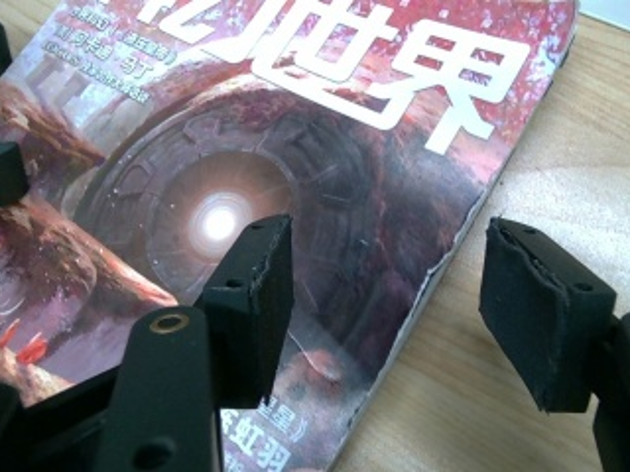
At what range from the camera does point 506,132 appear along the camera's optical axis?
116 mm

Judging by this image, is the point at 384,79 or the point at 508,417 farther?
the point at 384,79

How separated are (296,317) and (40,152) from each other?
0.390 feet

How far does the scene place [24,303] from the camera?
0.485 feet

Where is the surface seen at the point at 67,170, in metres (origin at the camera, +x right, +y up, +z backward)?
(-0.087, 0.023, -0.158)

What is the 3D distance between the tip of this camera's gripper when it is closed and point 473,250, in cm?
2.7

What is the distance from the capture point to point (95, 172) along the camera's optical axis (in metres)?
0.15

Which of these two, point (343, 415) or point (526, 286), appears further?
point (343, 415)

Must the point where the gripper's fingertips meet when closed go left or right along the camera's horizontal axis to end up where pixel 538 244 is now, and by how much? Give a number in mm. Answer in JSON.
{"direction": "right", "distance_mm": 23}

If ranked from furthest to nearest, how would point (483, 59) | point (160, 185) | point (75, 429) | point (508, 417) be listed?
point (160, 185) → point (483, 59) → point (508, 417) → point (75, 429)

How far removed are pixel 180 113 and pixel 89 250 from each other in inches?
2.17

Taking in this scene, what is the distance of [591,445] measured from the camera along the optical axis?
0.322ft

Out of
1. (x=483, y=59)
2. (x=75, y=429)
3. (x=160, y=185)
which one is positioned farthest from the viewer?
(x=160, y=185)

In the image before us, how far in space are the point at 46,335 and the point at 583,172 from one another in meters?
0.17

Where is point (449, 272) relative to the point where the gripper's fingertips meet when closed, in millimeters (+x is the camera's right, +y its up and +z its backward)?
(19, -4, -7)

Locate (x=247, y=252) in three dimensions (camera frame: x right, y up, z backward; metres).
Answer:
(-0.013, -0.003, -0.082)

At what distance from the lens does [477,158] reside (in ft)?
0.38

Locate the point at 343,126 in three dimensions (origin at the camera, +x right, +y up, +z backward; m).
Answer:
(0.009, 0.034, -0.131)

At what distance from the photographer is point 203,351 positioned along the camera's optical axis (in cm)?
6.2

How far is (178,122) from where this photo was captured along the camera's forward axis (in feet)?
0.50

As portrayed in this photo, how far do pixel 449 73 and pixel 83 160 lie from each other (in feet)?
0.42

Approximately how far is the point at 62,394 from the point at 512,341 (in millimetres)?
77

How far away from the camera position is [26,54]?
0.18m

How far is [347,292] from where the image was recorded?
0.384 feet

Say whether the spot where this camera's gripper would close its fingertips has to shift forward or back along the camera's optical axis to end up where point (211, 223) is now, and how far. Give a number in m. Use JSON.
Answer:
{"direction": "forward", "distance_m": 0.026}

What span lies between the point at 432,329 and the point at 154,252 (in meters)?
0.09

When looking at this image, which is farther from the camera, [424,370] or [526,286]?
[424,370]
